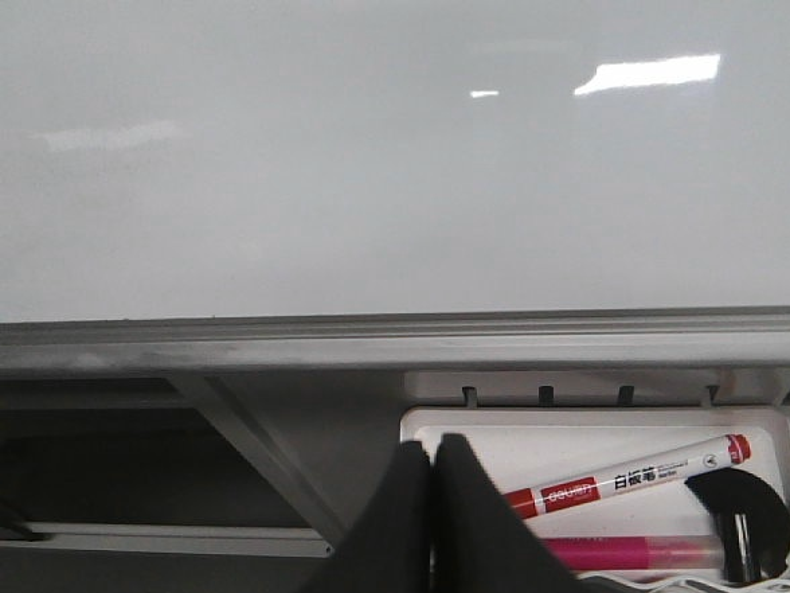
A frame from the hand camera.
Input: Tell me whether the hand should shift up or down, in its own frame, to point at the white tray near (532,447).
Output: down
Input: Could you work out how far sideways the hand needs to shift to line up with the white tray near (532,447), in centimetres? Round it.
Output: right by 5
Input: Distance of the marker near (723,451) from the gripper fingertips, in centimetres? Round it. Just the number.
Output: 26
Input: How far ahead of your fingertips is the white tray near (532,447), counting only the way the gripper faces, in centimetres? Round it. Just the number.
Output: 21
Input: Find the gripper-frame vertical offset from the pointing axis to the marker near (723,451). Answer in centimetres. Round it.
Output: down by 11
